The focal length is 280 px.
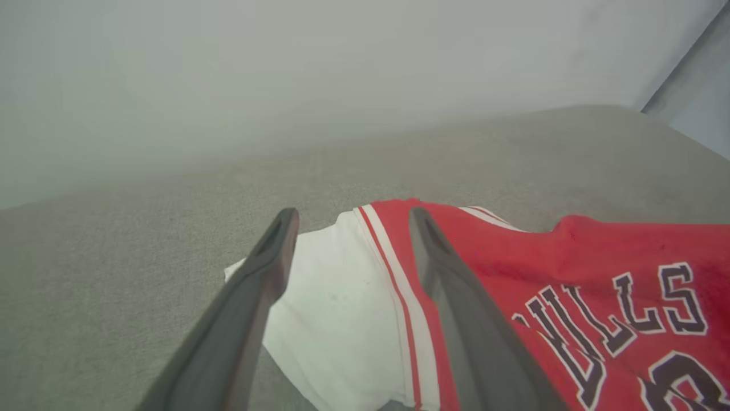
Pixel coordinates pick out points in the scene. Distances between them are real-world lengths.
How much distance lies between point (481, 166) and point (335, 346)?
0.255 meters

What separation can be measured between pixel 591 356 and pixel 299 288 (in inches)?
8.17

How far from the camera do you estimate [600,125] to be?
0.436 meters

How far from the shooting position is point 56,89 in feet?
1.161

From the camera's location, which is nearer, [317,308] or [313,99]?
[317,308]

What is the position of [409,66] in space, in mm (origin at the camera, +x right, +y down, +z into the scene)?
(87, -242, 515)

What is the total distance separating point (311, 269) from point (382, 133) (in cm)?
43.4

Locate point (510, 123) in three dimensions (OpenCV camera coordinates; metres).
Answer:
(0.228, -0.113, 0.425)

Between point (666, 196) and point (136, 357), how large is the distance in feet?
1.767

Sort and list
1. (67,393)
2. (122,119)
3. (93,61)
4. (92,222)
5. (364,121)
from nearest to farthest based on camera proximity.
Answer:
(67,393) → (92,222) → (93,61) → (122,119) → (364,121)

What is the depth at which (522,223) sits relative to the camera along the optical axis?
267 millimetres

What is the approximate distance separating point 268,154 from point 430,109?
0.353m

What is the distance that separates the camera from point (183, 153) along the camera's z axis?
0.479 m

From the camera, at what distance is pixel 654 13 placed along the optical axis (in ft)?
2.072

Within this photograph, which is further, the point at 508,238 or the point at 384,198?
the point at 384,198

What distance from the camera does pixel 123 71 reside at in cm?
37.0

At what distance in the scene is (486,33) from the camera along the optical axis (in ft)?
1.714

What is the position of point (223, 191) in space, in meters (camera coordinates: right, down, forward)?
(-0.147, -0.005, 0.291)

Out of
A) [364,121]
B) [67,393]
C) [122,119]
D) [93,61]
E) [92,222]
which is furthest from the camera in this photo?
[364,121]

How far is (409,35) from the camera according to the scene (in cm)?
47.6

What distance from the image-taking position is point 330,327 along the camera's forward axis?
0.624 feet

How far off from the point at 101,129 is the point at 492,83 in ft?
2.404

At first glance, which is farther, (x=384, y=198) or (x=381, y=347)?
(x=384, y=198)
